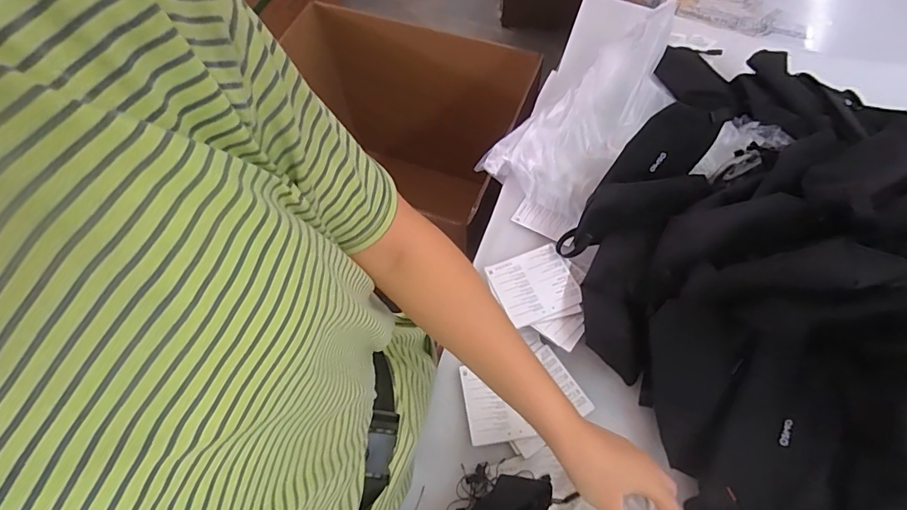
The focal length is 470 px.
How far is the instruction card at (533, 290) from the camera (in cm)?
59.7
